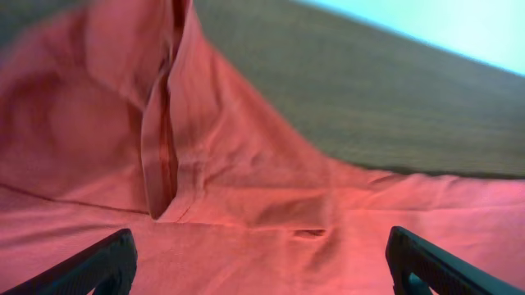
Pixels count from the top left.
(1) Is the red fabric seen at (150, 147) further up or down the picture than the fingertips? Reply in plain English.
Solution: The red fabric seen at (150, 147) is further up in the picture.
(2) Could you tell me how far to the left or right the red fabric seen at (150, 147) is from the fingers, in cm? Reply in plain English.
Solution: For the fingers to line up with the red fabric seen at (150, 147), the hand should shift 6.1 cm to the left.
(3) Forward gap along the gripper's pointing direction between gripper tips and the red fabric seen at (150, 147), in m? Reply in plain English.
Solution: Measured along the approach axis, the fingertips are short of the red fabric seen at (150, 147) by 0.061 m.
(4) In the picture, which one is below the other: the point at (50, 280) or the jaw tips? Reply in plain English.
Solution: The point at (50, 280) appears below the jaw tips in the picture.
